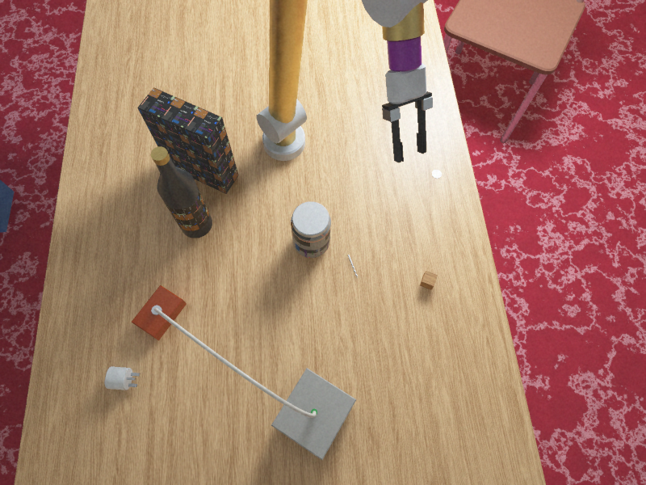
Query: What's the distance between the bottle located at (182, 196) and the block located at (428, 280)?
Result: About 55.9 centimeters
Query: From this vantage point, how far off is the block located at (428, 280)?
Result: About 108.7 centimeters
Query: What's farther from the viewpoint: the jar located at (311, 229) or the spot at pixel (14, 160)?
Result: The spot at pixel (14, 160)
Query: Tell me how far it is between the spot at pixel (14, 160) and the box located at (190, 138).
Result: About 153.6 centimeters
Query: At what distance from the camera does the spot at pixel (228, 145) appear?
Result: About 109.3 centimeters
